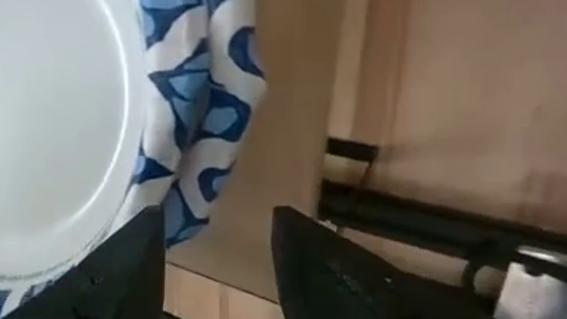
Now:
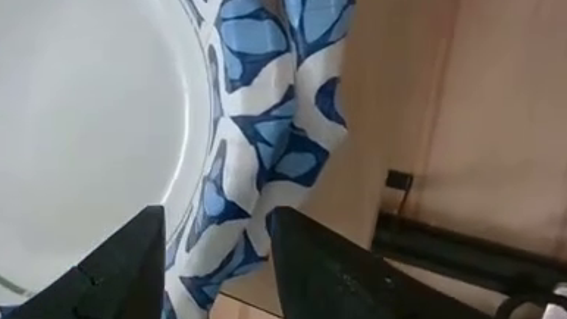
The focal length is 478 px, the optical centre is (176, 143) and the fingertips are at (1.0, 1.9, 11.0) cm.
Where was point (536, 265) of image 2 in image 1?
[501, 231]
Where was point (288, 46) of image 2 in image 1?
out of view
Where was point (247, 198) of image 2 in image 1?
[166, 154]
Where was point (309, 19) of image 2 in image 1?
out of view
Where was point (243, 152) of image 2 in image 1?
[159, 108]
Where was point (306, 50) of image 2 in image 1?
[215, 2]
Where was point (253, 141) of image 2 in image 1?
[168, 97]
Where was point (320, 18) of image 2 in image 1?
out of view
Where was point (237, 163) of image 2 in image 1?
[155, 121]
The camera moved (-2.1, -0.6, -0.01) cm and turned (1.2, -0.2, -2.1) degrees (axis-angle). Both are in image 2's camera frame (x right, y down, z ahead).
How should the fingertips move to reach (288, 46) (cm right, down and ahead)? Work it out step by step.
Same point in image 1: out of view, so can't triangulate
Depth by eye ≈ 10.9 cm
Right of the camera = (x − centre x) × depth / focal length = (288 − 176) × 10.9 / 478 = 2.6 cm
Down from the camera = (y − centre y) × depth / focal length = (46 − 143) × 10.9 / 478 = -2.2 cm
Offset = (right, down, depth) − fingertips = (2.6, -2.2, 10.9) − (1.0, 1.9, 11.0) = (1.6, -4.1, -0.1) cm
Would the fingertips close on that exact spot? no
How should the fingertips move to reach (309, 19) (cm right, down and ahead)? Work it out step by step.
Same point in image 1: out of view, so can't triangulate
Depth by eye ≈ 10.6 cm
Right of the camera = (x − centre x) × depth / focal length = (309 − 176) × 10.6 / 478 = 2.9 cm
Down from the camera = (y − centre y) × depth / focal length = (19 − 143) × 10.6 / 478 = -2.7 cm
Offset = (right, down, depth) − fingertips = (2.9, -2.7, 10.6) − (1.0, 1.9, 11.0) = (1.9, -4.6, -0.4) cm
Would the fingertips close on that exact spot? no
